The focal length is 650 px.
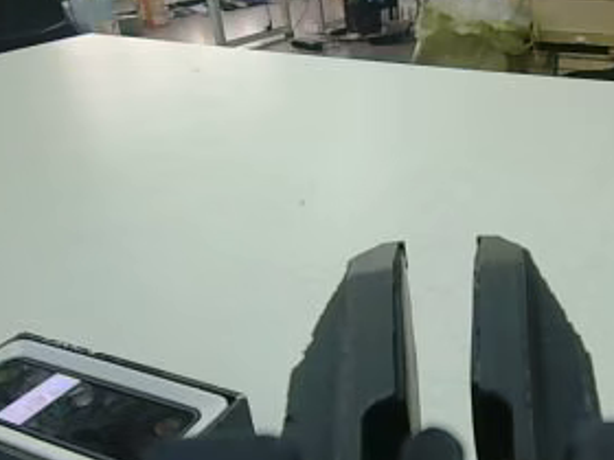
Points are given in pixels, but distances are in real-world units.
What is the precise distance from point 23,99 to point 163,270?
1.490 ft

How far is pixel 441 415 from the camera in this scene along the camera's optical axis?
0.745 ft

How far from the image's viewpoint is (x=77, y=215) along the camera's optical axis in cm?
44.2

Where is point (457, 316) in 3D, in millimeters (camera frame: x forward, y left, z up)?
(284, -66, -39)

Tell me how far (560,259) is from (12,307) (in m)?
0.269

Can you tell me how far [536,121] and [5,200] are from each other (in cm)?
39.1

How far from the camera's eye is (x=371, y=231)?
373mm

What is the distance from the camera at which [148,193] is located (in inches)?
18.24

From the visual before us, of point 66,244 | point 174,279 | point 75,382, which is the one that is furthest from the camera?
point 66,244

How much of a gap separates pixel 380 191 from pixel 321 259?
93mm

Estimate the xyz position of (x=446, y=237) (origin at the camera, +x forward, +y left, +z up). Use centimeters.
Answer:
(35.6, -7.6, -0.4)

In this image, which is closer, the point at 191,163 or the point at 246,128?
the point at 191,163

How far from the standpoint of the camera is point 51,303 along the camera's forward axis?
1.127 feet

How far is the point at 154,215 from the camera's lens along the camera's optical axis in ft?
1.408

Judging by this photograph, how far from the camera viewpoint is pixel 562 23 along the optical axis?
8.901ft

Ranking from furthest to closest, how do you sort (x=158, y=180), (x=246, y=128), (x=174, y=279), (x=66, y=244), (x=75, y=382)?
1. (x=246, y=128)
2. (x=158, y=180)
3. (x=66, y=244)
4. (x=174, y=279)
5. (x=75, y=382)

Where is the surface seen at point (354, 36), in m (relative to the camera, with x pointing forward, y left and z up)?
(4.484, -0.324, 1.289)

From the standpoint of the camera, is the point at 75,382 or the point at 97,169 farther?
the point at 97,169

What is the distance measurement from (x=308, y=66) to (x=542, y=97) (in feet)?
0.966

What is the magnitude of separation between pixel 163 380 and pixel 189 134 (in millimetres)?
363

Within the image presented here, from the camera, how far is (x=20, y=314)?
0.338 m

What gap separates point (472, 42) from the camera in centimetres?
258.5

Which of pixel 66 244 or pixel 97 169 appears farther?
pixel 97 169
